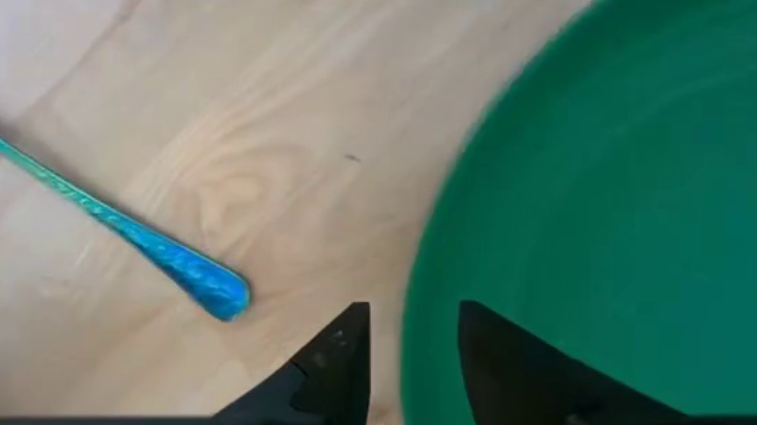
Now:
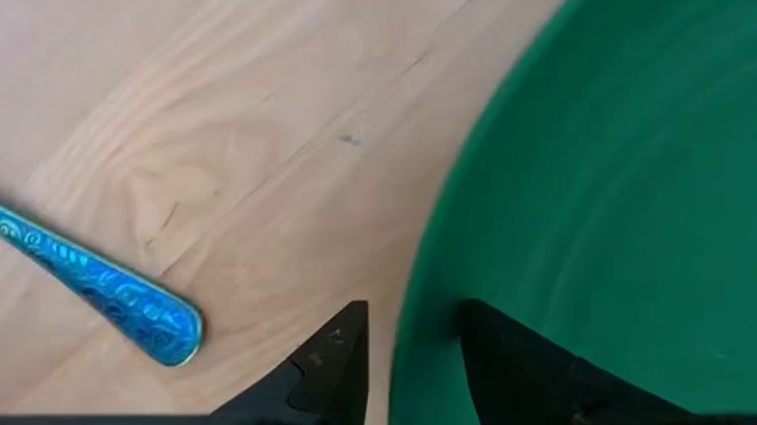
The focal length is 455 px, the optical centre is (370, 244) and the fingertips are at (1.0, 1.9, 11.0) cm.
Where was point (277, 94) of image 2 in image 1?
[303, 125]
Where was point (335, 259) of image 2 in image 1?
[347, 243]
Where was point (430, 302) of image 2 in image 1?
[428, 284]
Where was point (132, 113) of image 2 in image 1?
[200, 141]
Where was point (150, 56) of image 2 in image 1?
[215, 99]
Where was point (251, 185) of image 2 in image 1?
[285, 190]
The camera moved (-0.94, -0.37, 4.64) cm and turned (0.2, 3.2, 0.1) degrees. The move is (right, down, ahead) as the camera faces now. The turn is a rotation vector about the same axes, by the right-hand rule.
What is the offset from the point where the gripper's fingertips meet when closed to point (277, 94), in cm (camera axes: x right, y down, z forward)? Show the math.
Match in image 1: (303, 125)
Lens distortion: small
Corrected for the turn = (303, 125) rotated by (-0.2, -3.2, -0.1) degrees = (277, 126)
Shift in y = 126 - 94 = 32 px
Pixels from centre = 126 - 244 = -118 px
Depth = (focal length · move down - pixels from centre · move ahead) / shift = (455 · (-0.37) - (-118) · 4.64) / 32 = (-168.35 - (-547.52)) / 32 = 379.17 / 32 = 11.8 cm
Right of the camera = (x - centre x) · depth / focal length = (277 - 370) · 11.8 / 455 = -2.4 cm
Down from the camera = (y - centre y) · depth / focal length = (94 - 244) · 11.8 / 455 = -3.9 cm
Offset = (right, down, depth) - fingertips = (-2.4, -3.9, 11.8) - (1.0, 1.9, 11.0) = (-3.4, -5.8, 0.8) cm
Is that point where the fingertips would close? no
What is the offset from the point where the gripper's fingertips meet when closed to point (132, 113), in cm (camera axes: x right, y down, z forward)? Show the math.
Match in image 1: (200, 141)
Lens distortion: small
Corrected for the turn = (200, 141) rotated by (-0.2, -3.2, -0.1) degrees = (170, 141)
Shift in x = 170 - 132 = 38 px
Pixels from centre = 170 - 370 = -200 px
Depth = (focal length · move right - pixels from centre · move ahead) / shift = (455 · (-0.94) - (-200) · 4.64) / 38 = (-427.7 - (-928)) / 38 = 500.3 / 38 = 13.2 cm
Right of the camera = (x - centre x) · depth / focal length = (132 - 370) · 13.2 / 455 = -6.9 cm
Down from the camera = (y - centre y) · depth / focal length = (113 - 244) · 13.2 / 455 = -3.8 cm
Offset = (right, down, depth) - fingertips = (-6.9, -3.8, 13.2) - (1.0, 1.9, 11.0) = (-7.9, -5.7, 2.2) cm
Is that point where the fingertips would close? no
